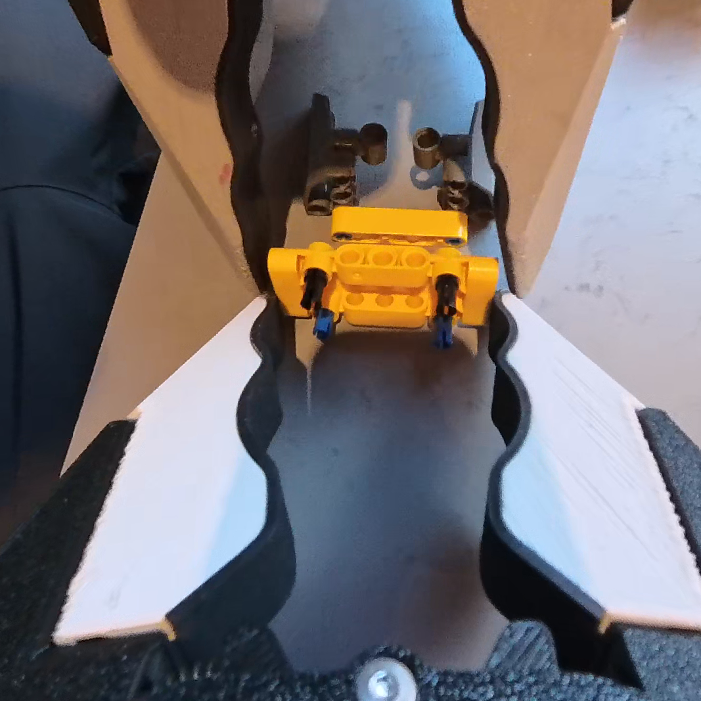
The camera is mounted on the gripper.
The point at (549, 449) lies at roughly 8 cm from the camera.
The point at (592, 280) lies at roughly 15 cm from the camera.
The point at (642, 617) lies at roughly 6 cm from the camera.
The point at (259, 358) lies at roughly 11 cm from the camera.
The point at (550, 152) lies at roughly 10 cm from the camera.
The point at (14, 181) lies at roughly 30 cm from the camera.
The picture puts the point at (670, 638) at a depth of 6 cm.
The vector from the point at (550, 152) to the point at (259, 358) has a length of 7 cm.
